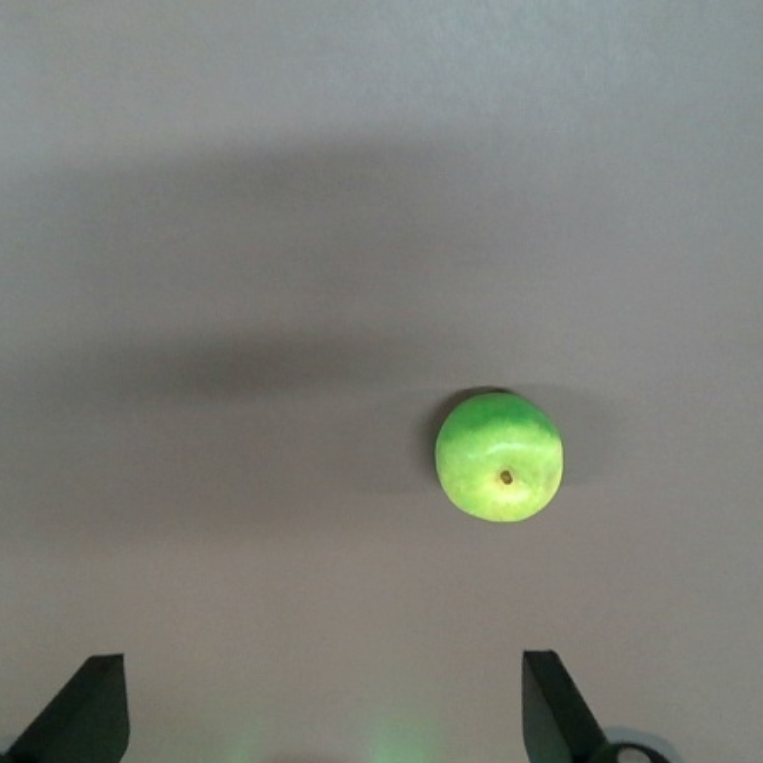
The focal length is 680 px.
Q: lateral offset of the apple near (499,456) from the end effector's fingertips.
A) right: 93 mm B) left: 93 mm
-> A
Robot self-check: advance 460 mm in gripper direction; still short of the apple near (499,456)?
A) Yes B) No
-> B
